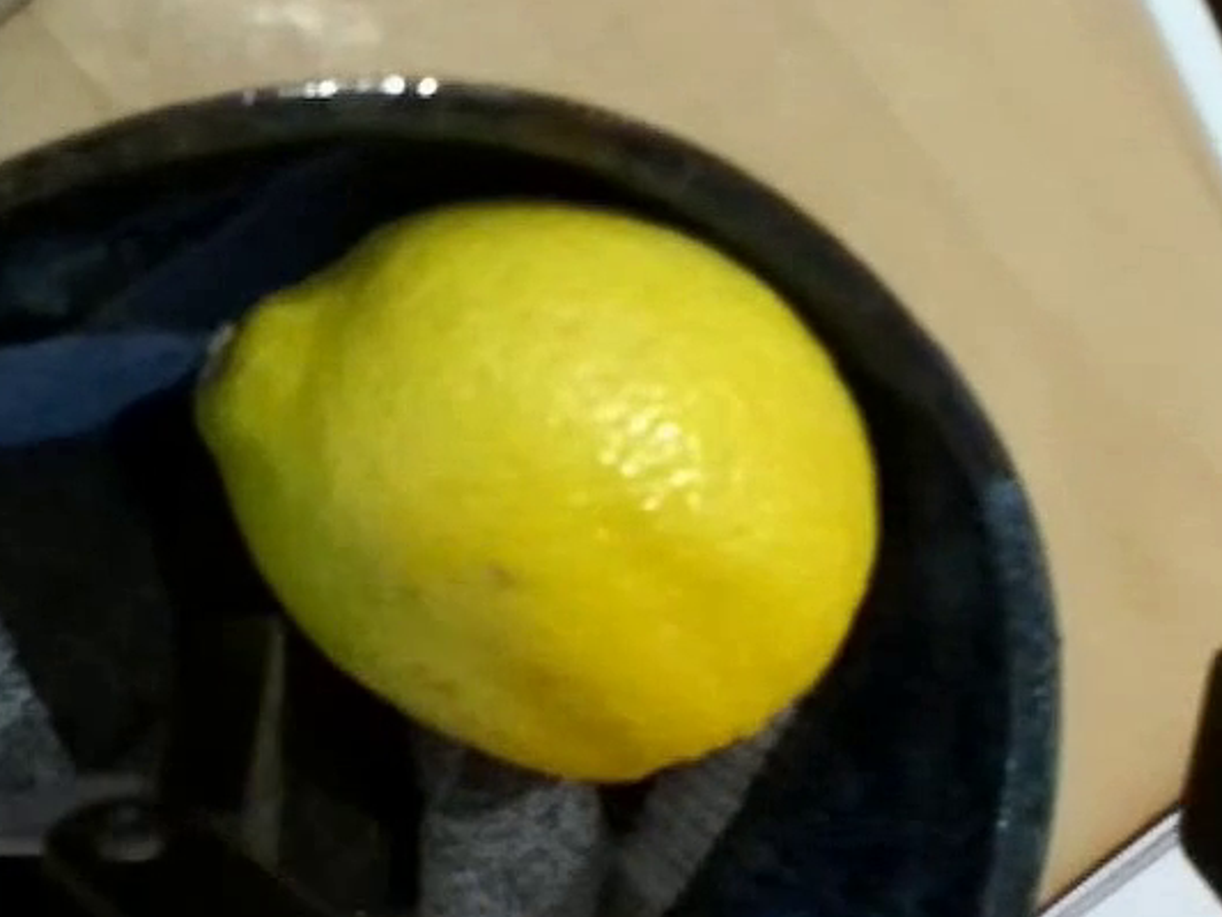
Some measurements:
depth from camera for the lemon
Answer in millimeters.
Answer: approx. 168 mm
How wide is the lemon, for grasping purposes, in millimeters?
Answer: approx. 64 mm
